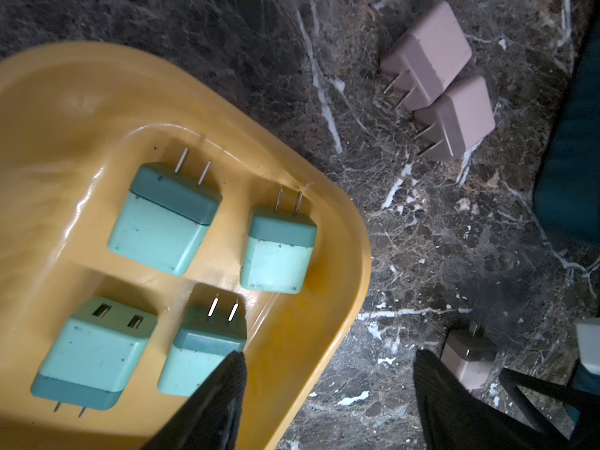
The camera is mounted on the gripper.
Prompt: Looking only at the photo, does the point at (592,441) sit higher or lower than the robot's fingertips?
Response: lower

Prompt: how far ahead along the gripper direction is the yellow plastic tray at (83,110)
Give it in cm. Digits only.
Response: 5.5

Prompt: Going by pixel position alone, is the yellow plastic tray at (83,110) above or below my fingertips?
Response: above

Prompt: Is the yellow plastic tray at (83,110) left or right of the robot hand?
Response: left

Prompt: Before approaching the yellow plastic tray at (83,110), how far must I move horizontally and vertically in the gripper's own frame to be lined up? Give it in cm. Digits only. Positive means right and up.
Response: [-10.6, 7.9]

